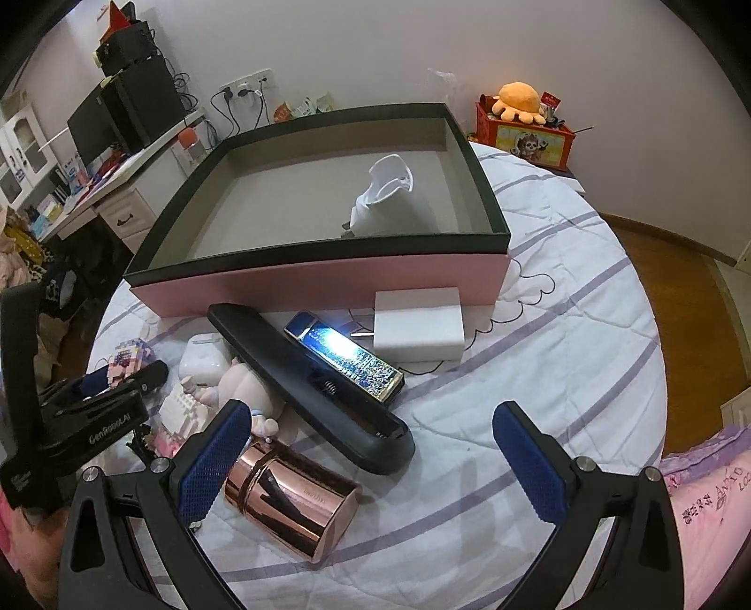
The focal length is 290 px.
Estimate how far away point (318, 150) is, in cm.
30.2
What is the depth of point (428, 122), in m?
0.266
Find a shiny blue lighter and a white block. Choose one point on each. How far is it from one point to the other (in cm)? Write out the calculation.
Shiny blue lighter: at (348, 357), depth ≈ 16.0 cm
White block: at (418, 324), depth ≈ 15.6 cm
Gap in the image plane ≈ 4.3 cm
Depth gap = 16.0 - 15.6 = 0.4 cm
Distance = sqrt(gap in the image plane^2 + depth gap^2) = sqrt(4.3^2 + 0.4^2) = 4.3 cm
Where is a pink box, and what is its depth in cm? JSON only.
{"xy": [329, 281], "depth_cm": 16.9}
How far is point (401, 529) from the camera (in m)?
0.116
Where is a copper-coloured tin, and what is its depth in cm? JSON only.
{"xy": [294, 502], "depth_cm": 9.9}
